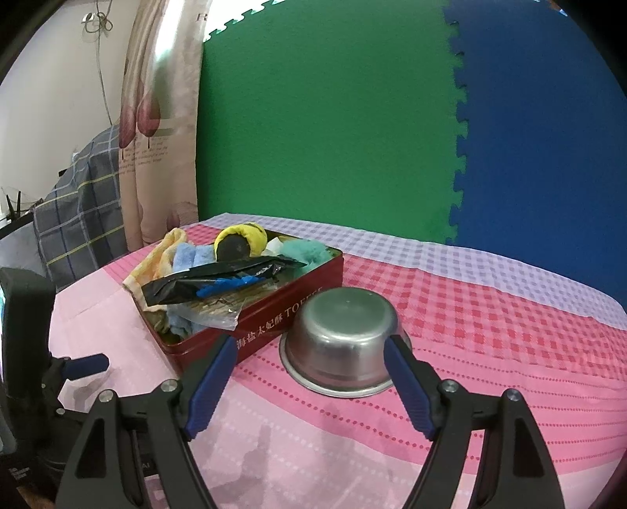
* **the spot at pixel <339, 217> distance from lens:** 56 cm.
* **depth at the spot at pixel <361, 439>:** 14 cm.
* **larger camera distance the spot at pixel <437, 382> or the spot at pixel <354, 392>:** The spot at pixel <354, 392>.
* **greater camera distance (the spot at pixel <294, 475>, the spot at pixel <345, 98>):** The spot at pixel <345, 98>.
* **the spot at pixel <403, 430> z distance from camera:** 14 cm.
